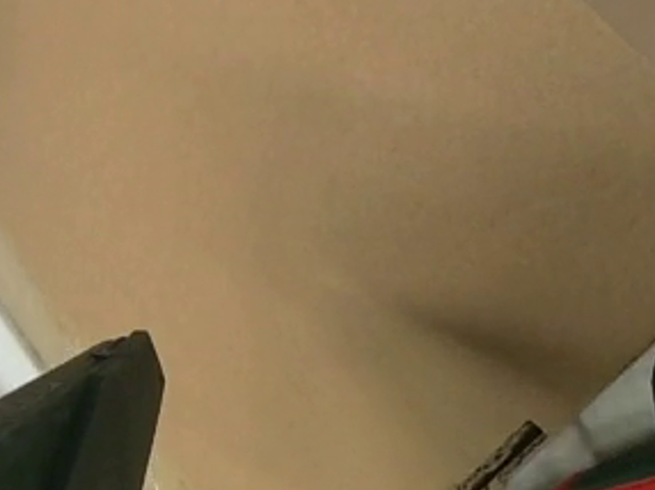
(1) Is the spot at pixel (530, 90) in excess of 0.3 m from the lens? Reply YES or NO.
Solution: NO
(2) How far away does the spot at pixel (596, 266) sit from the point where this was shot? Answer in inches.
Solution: 5.3
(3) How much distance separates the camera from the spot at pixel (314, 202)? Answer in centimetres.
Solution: 17.0
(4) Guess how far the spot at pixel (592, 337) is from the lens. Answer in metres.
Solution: 0.138
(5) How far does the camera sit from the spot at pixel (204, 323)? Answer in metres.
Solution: 0.202
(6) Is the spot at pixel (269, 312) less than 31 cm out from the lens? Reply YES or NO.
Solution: YES
